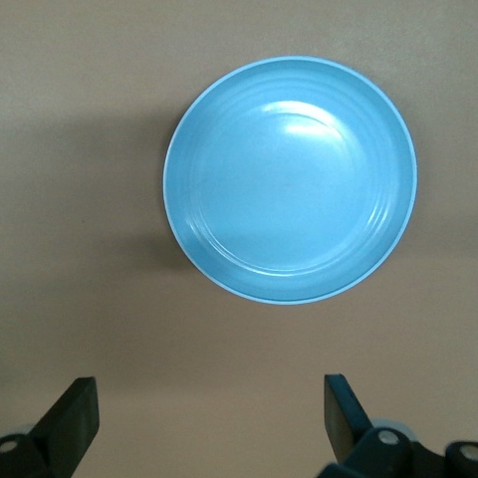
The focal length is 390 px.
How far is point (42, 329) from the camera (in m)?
0.385
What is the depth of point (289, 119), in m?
0.302
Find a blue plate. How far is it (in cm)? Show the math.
Location: (291, 164)
Edge pixels: (163, 180), (416, 180)
Apparent size = 416 - 163 = 253 px
Real size ≈ 19.4 cm
Distance from the camera = focal length · real size / apparent size = 390 · 19.4 / 253 = 29.9 cm
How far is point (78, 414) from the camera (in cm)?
13.0
